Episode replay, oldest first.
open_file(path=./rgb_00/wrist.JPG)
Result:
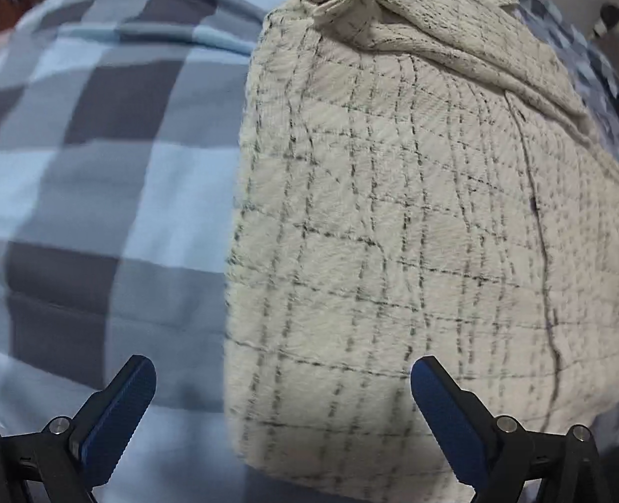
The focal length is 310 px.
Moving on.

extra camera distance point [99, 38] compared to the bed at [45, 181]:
3.4 cm
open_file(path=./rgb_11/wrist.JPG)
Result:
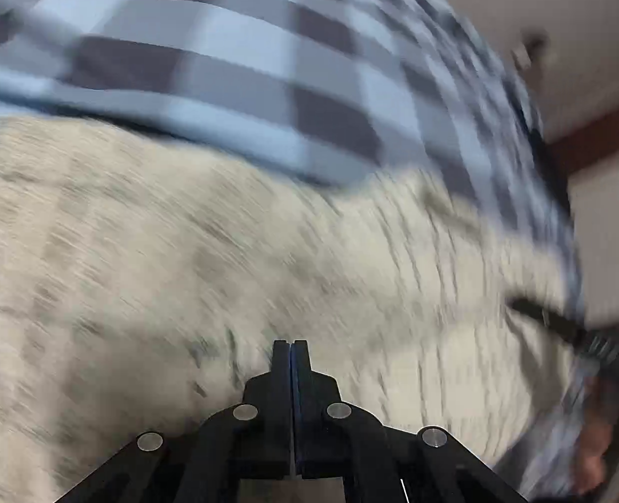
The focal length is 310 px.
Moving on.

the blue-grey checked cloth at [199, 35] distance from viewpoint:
17.9 cm
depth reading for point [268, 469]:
6.3 cm
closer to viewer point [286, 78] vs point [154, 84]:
point [154, 84]
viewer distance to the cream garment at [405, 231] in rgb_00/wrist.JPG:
17.6 cm
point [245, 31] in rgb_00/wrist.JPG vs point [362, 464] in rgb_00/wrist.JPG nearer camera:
point [362, 464] in rgb_00/wrist.JPG
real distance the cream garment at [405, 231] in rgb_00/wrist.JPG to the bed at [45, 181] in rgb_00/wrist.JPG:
23.2 cm
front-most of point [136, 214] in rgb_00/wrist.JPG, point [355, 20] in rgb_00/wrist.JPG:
point [136, 214] in rgb_00/wrist.JPG
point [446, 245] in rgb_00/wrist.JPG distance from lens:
18.0 cm
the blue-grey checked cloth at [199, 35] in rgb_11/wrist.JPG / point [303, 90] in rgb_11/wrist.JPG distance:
9.2 cm
